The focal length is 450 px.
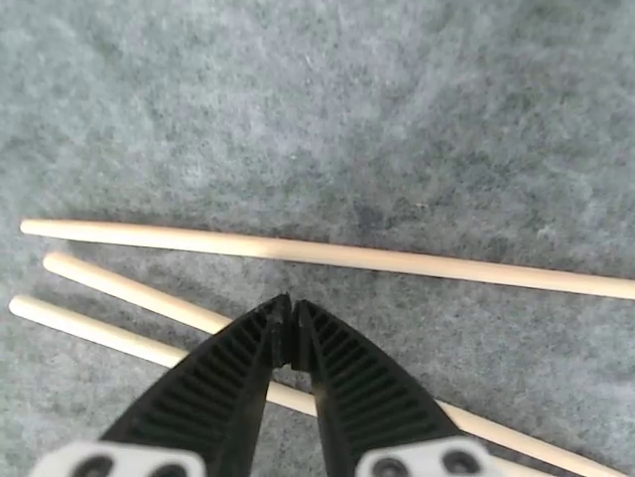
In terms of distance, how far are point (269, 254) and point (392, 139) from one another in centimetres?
4.5

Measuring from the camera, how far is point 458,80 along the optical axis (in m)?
0.116

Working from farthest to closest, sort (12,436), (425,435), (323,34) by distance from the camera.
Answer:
1. (12,436)
2. (323,34)
3. (425,435)

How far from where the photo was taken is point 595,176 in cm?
12.3

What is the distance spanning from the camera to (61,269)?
118mm

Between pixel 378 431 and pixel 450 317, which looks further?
pixel 450 317

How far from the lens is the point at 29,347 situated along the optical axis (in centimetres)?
12.7

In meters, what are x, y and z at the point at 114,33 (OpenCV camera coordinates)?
(-0.052, -0.051, 0.111)

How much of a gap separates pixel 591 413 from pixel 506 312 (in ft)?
0.152

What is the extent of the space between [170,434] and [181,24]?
9.3 centimetres

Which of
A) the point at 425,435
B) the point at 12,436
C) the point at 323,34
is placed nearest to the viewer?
the point at 425,435

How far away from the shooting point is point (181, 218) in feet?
0.398

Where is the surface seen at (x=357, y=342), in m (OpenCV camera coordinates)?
(0.007, 0.024, 0.104)

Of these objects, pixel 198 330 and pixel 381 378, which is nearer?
pixel 381 378

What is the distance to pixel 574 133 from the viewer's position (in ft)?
0.395

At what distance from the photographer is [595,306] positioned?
133 millimetres

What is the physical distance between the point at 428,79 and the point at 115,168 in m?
0.085

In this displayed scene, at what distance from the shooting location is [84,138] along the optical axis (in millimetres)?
116

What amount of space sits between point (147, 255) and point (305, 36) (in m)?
0.071

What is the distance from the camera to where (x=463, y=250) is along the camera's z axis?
0.414 feet

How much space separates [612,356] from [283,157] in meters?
0.115

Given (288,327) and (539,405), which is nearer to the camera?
(288,327)

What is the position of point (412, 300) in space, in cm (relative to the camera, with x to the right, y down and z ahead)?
(2.4, 1.8, 12.9)
